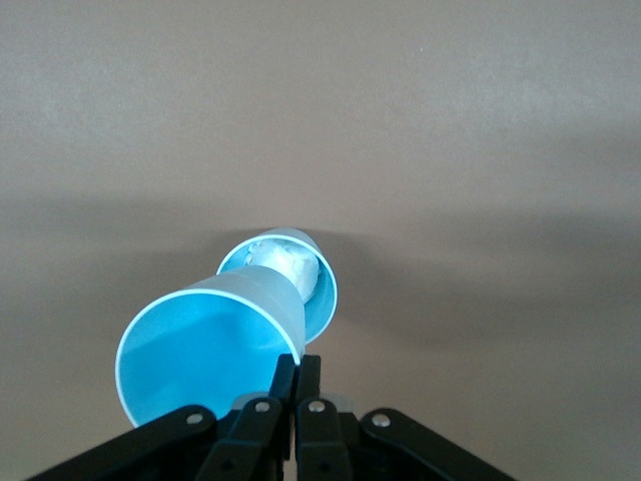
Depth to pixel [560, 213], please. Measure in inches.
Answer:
Depth: 12.3 in.
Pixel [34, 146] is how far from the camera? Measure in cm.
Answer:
I'd say 29.8 cm.
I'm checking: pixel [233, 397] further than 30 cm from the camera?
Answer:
No.
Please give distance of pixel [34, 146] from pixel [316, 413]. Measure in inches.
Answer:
It comes to 12.3 in.
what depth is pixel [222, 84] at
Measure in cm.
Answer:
Pixel [222, 84] sits about 28.8 cm away.
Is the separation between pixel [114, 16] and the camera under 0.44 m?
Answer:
Yes.
